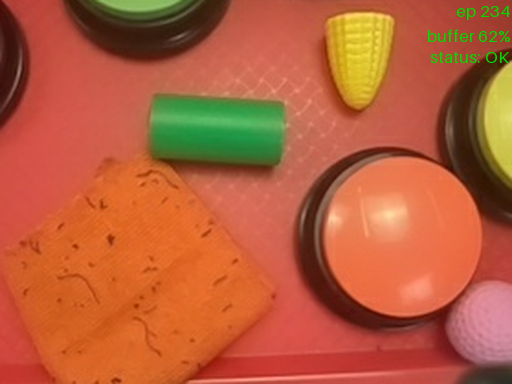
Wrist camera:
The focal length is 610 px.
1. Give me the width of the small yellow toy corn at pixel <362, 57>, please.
2.8 centimetres
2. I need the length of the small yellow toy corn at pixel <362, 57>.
4.6 centimetres
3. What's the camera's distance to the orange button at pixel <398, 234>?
26.2 centimetres
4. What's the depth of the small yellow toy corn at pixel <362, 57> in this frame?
28.2 centimetres
